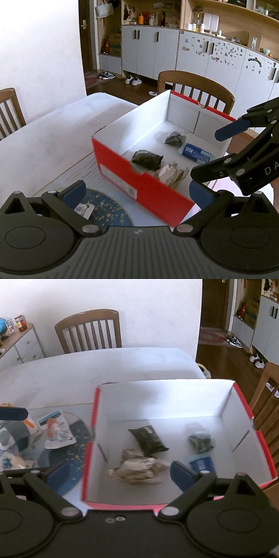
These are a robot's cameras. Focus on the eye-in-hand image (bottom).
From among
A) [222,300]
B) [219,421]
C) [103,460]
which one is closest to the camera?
[103,460]

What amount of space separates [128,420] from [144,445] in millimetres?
79

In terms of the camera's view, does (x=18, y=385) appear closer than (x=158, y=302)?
Yes

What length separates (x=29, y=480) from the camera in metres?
0.069

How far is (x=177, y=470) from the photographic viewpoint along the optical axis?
0.111 m

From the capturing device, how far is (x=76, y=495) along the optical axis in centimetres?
27.4

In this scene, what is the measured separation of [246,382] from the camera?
1.483 m

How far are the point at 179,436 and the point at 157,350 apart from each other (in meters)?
0.421

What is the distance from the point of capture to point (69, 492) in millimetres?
277

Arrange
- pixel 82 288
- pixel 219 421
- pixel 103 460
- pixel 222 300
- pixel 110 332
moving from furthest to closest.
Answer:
pixel 222 300 → pixel 110 332 → pixel 82 288 → pixel 219 421 → pixel 103 460

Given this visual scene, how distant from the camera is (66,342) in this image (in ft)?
3.392

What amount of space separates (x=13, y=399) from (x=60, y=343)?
2.449 ft

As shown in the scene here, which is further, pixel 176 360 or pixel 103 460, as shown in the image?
pixel 176 360

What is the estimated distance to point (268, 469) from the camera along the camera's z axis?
220 mm

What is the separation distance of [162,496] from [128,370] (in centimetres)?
39.9

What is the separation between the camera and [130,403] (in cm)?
34.1

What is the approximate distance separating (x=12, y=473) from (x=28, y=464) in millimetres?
302

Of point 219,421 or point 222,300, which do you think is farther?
point 222,300

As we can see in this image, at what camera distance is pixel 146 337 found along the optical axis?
1.166m

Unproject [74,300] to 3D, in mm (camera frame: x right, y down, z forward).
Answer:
(-388, -763, 839)

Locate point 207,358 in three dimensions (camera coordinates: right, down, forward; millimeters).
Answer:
(755, -665, 1703)

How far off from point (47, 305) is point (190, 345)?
1098mm

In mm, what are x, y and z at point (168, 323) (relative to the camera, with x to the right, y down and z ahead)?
(218, -687, 1094)
